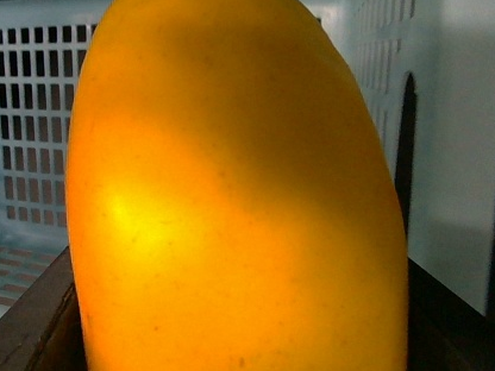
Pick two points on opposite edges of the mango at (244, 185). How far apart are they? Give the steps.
Actual size ≈ 5.0 cm
Endpoints: (66, 185), (393, 185)
Size in the image = 393 − 66 = 327 px
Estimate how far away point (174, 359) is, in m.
0.062
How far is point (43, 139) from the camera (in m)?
0.393
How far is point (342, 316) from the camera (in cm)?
6.1
